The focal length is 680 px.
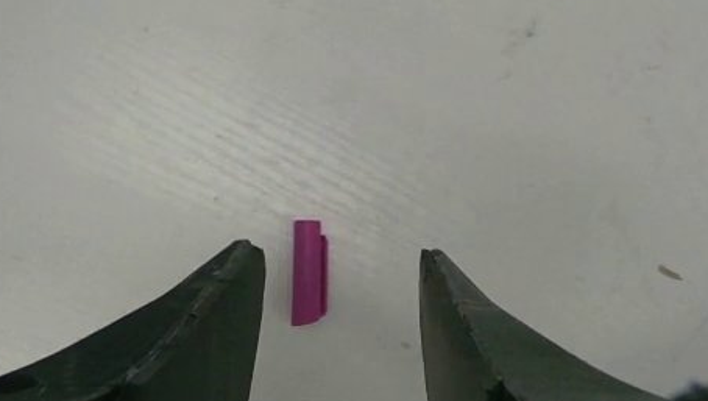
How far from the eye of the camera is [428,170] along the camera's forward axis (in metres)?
0.287

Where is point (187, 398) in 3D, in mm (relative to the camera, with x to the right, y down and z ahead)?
(-22, 26, 91)

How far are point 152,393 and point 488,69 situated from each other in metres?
0.244

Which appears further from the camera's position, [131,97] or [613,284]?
[613,284]

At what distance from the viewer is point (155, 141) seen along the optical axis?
0.272 m

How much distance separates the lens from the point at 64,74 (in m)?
0.269

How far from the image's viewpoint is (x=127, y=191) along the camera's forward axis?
0.270 m

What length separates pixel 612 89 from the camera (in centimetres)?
30.1

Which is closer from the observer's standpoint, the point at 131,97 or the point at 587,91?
the point at 131,97

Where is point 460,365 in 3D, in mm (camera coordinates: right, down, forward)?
(14, 21, 87)

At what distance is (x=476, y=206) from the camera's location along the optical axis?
28.9 cm

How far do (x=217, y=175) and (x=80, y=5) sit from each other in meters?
0.088

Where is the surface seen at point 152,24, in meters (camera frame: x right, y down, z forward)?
(-0.082, -0.072, 0.274)

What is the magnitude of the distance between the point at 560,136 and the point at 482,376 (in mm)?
235

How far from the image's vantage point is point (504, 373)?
0.079 meters

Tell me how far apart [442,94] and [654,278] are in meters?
0.125

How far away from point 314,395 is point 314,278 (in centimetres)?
4.8

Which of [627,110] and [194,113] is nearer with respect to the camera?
[194,113]

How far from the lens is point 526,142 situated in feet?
0.964

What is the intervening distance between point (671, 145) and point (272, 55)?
0.183m

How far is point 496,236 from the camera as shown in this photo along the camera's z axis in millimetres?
290
